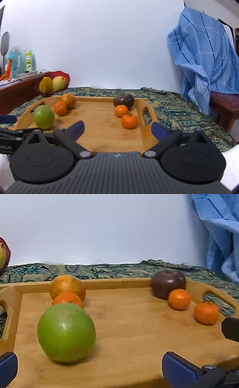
**Question:** Give me the depth of the point at (95, 282). (in millimetres) Just the number.
**Answer:** 406

**Question:** Give me the depth of the point at (183, 298). (in millimetres) Just the number.
**Answer:** 350

**Question:** Give me the depth of the point at (64, 240). (in millimetres) Just the number.
**Answer:** 722

**Question:** Give me the depth of the point at (151, 248). (in millimetres) Just the number.
**Answer:** 833

**Question:** Give me the depth of the point at (68, 335). (in millimetres) Just the number.
**Answer:** 196

**Question:** Give me the depth of the point at (206, 306). (in millimetres) Just the number.
**Answer:** 317

**Question:** Measure the straight-line distance from the point at (158, 291) to the point at (64, 240). (in millimetres) Just the number.
**Answer:** 450

